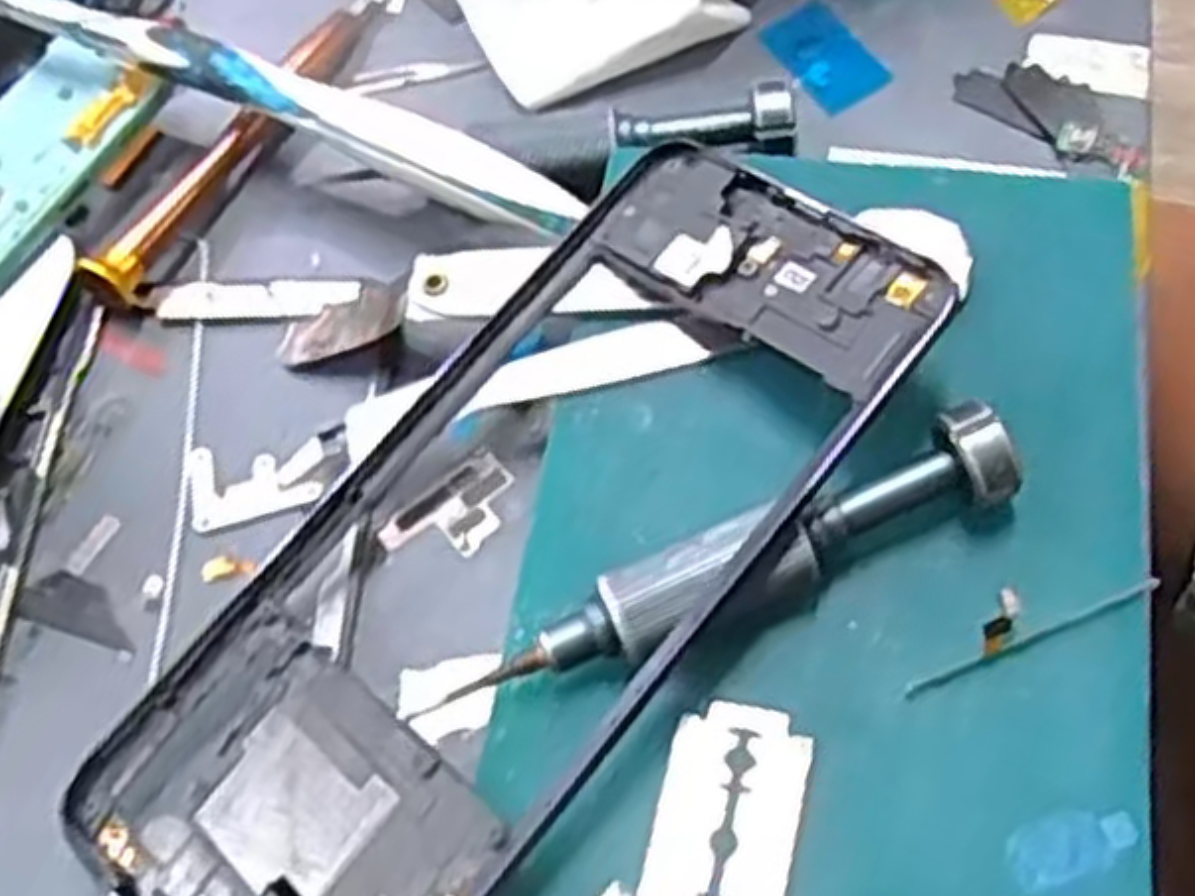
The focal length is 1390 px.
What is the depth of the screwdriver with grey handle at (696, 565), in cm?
23.2
